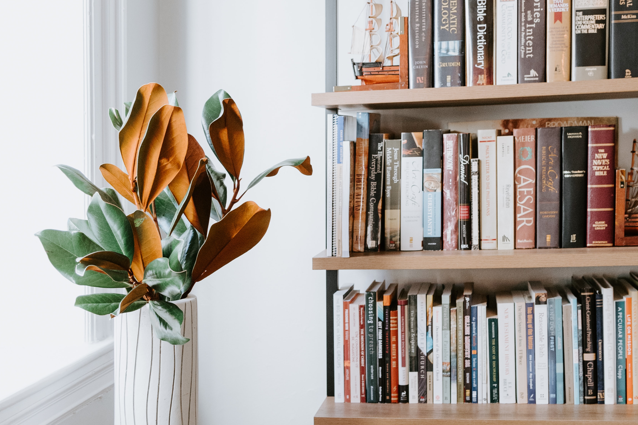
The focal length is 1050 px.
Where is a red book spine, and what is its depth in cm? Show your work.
Position in the image: (600, 187)
Edge pixels: (599, 247), (600, 125)
Span in the image = sqrt((600 - 599)^2 + (247 - 125)^2) = 122 px
Actual span: about 22.7 cm
Distance = focal length * actual span / span in the image = 1050 * 22.7 / 122 = 195.4 cm
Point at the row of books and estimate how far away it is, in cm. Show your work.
Position in the image: (474, 187)
Edge pixels: (333, 191), (614, 183)
Span in the image = sqrt((614 - 333)^2 + (191 - 183)^2) = 281 px
Actual span: about 53.8 cm
Distance = focal length * actual span / span in the image = 1050 * 53.8 / 281 = 201.0 cm
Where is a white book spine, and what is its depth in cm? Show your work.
Position in the image: (487, 188)
Edge pixels: (486, 130), (489, 250)
Span in the image = sqrt((489 - 486)^2 + (250 - 130)^2) = 120 px
Actual span: about 23.0 cm
Distance = focal length * actual span / span in the image = 1050 * 23.0 / 120 = 201.2 cm
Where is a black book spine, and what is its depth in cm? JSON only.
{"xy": [628, 12], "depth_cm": 193.8}
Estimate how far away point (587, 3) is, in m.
1.95
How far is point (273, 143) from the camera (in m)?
2.30
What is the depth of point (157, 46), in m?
2.33
